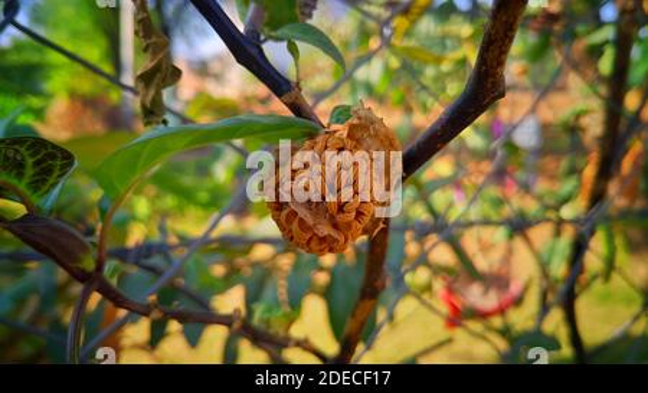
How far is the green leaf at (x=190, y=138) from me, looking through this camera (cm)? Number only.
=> 28.0
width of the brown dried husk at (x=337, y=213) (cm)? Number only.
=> 4.1
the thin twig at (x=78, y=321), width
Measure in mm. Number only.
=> 3
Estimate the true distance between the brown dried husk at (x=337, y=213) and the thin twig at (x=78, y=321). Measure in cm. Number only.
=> 8.4
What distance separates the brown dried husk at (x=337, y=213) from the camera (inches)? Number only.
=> 10.8
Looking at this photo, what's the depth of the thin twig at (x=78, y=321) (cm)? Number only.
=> 29.7
